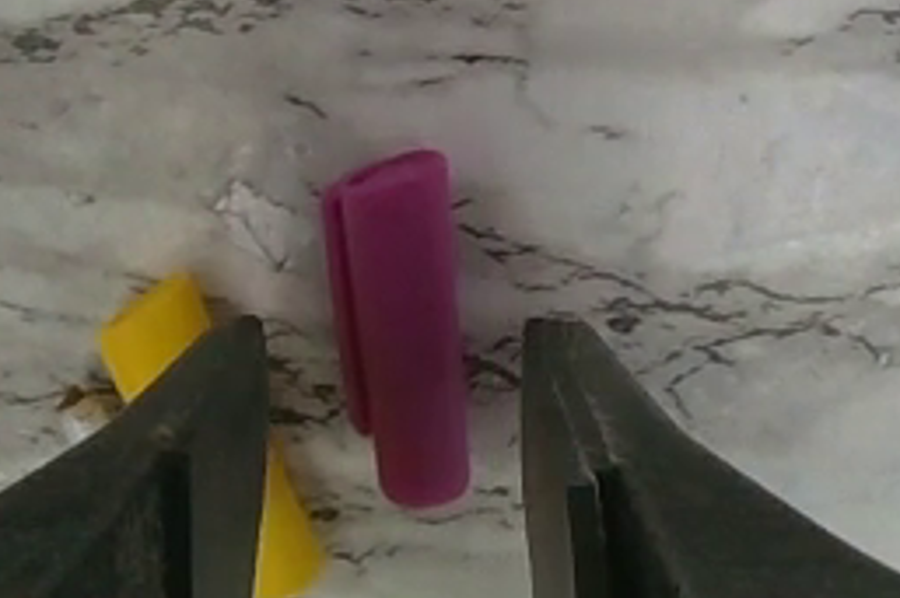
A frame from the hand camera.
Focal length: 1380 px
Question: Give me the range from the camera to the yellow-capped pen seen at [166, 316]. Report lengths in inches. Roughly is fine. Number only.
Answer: 6

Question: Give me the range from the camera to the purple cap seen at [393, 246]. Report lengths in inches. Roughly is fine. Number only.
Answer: 6

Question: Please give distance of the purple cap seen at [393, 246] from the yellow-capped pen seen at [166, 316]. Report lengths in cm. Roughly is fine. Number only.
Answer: 3

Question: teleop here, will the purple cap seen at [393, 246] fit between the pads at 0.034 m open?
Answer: yep

